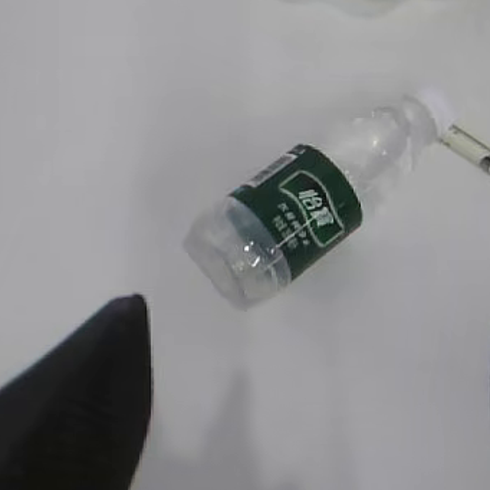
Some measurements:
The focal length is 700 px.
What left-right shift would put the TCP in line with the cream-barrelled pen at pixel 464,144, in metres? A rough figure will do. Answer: right by 0.10
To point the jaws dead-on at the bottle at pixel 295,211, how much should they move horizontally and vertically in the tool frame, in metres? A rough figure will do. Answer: left by 0.01 and down by 0.08
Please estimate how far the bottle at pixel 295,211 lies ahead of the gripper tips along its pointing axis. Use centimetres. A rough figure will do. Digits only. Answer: 23
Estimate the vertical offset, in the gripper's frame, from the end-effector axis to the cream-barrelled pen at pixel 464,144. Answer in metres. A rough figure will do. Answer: down by 0.08
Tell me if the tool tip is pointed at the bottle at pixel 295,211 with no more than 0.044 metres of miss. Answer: no
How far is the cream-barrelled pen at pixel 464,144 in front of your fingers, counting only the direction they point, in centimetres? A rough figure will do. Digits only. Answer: 33
